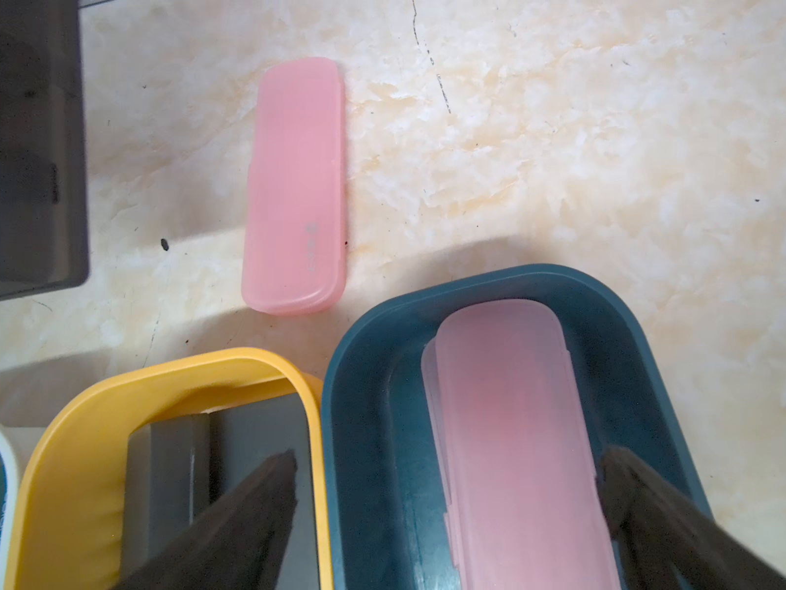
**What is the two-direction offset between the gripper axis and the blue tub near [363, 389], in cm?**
Left by 5.5 centimetres, then down by 5.4 centimetres

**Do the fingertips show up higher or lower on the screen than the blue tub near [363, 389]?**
Lower

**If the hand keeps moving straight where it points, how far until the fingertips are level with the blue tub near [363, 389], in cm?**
9.6 centimetres

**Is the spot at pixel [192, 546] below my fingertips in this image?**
Yes

